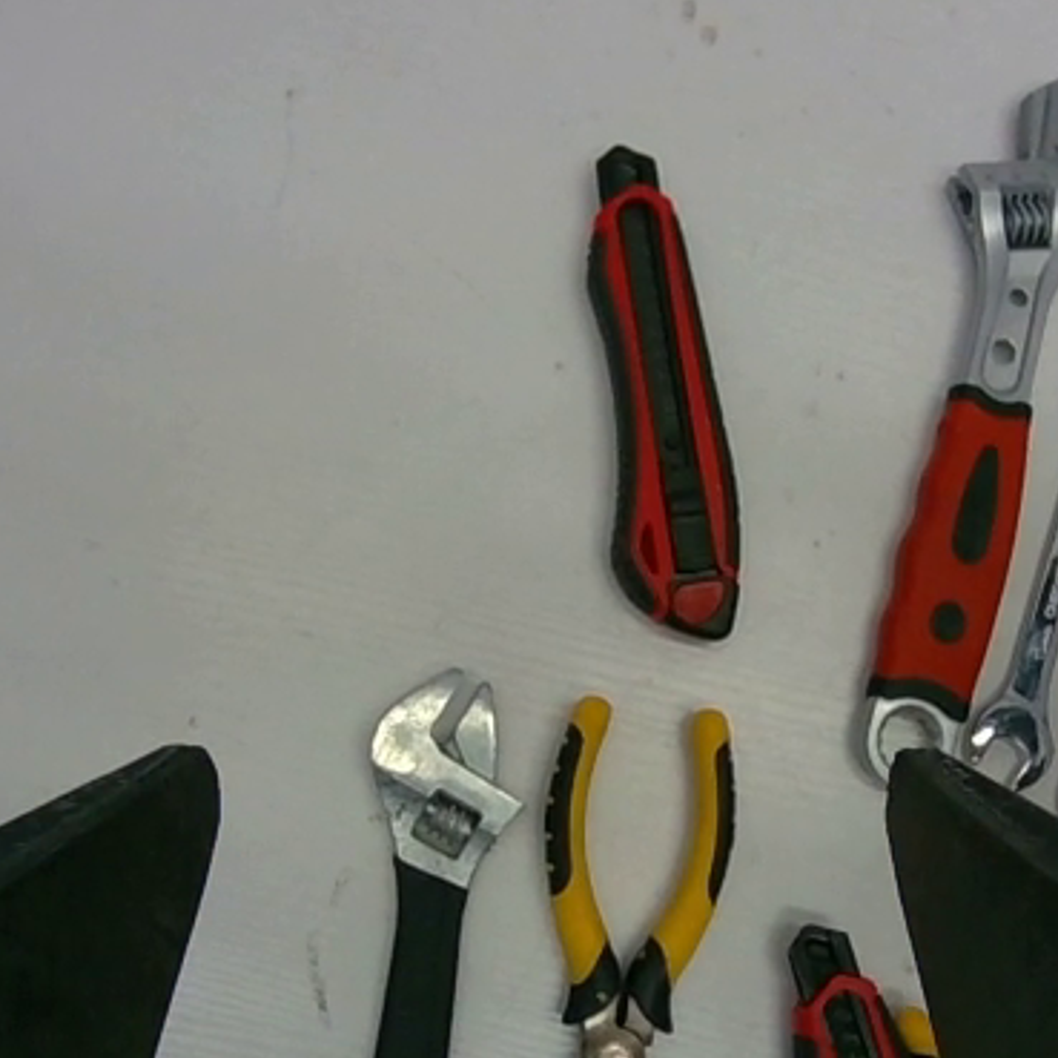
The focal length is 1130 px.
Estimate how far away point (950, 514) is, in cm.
35.6
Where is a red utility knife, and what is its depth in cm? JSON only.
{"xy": [666, 405], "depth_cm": 34.8}
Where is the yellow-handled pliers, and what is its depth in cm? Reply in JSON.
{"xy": [583, 924], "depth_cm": 32.8}
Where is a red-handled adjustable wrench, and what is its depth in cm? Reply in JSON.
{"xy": [970, 488], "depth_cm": 35.8}
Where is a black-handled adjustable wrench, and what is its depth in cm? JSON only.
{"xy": [422, 1007], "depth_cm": 32.3}
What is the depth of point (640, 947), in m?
0.340
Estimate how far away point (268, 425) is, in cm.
34.6
